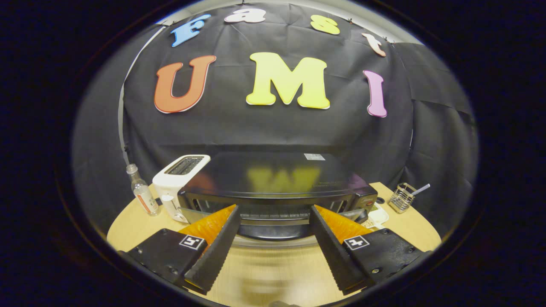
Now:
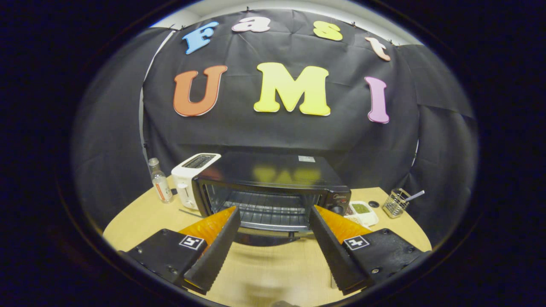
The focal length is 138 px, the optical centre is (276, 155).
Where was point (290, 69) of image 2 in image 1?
[286, 60]
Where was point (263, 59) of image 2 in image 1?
[257, 49]
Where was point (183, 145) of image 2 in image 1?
[165, 146]
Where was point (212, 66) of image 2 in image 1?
[199, 56]
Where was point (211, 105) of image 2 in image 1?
[197, 99]
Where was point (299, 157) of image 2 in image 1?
[306, 156]
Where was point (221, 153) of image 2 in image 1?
[210, 154]
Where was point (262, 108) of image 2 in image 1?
[256, 100]
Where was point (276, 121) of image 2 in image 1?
[272, 115]
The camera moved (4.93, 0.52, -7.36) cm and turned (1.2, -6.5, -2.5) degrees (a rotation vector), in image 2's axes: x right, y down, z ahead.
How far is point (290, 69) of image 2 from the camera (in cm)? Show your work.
Match in image 1: (286, 60)
Lens distortion: too large to triangulate
Estimated depth ≈ 53.6 cm
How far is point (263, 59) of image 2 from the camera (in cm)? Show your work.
Match in image 1: (257, 49)
Lens distortion: too large to triangulate
Estimated depth ≈ 51.4 cm
